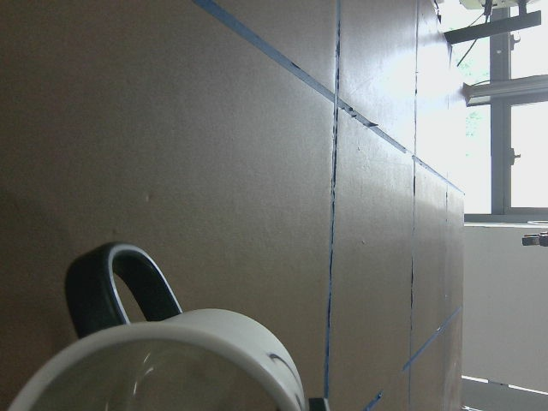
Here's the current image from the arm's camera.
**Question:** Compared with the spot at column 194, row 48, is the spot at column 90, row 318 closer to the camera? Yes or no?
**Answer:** Yes

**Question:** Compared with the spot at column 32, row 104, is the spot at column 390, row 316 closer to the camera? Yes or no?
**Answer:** No

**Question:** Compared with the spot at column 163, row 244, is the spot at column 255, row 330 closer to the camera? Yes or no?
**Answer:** Yes

